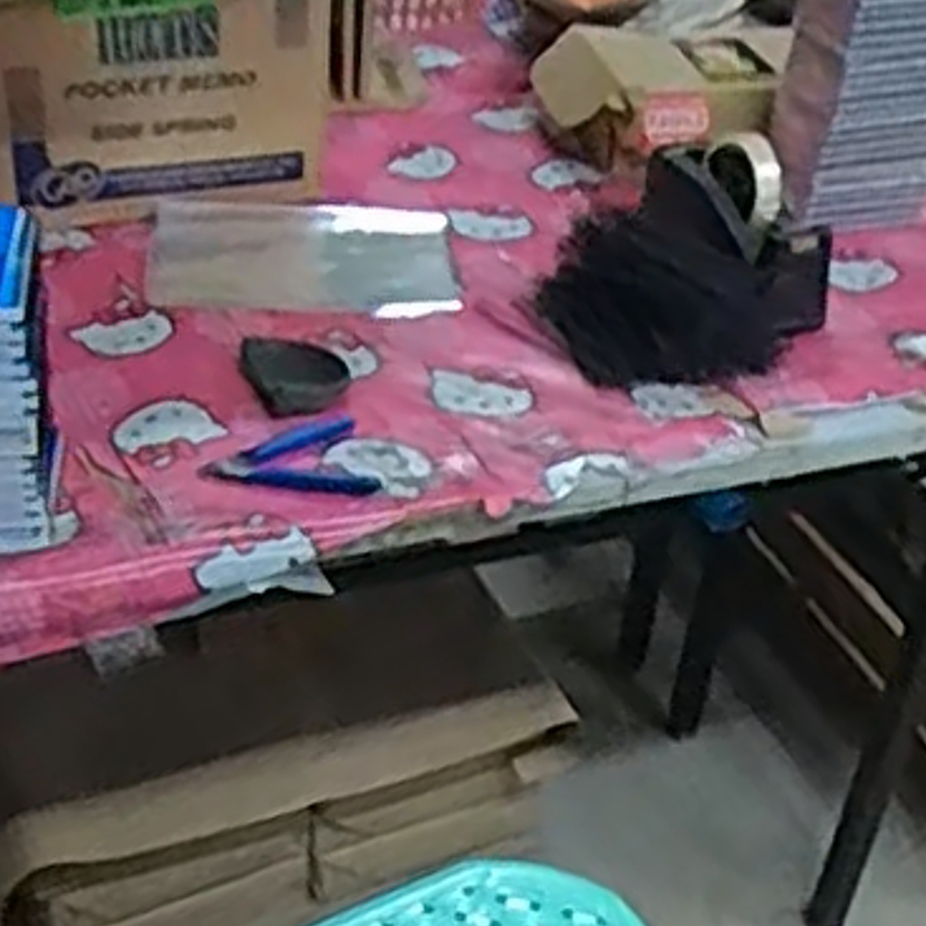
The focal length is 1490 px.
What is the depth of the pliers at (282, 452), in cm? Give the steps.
Opposite edges: (205, 469), (382, 485)
Actual size parallel to the image plane ~ 13.0 cm
Size in pixels = sqrt((382 - 205)**2 + (485 - 469)**2) = 178 px
Depth = focal length * actual size / size in pixels = 1490 * 13.0 / 178 = 108.8 cm
